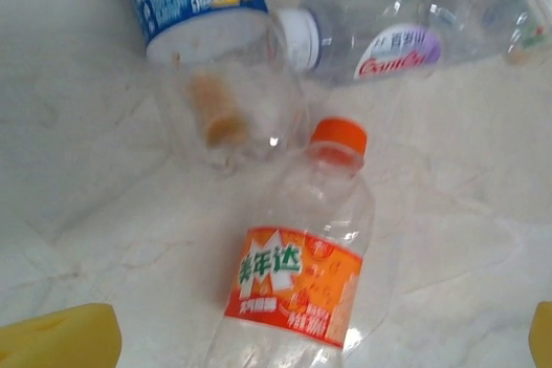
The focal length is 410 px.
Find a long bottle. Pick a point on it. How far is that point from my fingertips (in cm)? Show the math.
Where the fingertips would meet: pixel (324, 324), depth ≈ 9.3 cm
Long bottle: pixel (274, 364), depth ≈ 16.7 cm
Ahead = object depth - fingertip depth = 16.7 - 9.3 = 7.4 cm
Right of the fingertips ≈ -2.0 cm
Down from the fingertips ≈ 4.4 cm
Total distance = √(ahead² + right² + down²) = √(7.4² + (-2.0)² + 4.4²) = 8.8 cm
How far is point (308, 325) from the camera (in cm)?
16.8
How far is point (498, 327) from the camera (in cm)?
29.7
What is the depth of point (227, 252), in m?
0.21
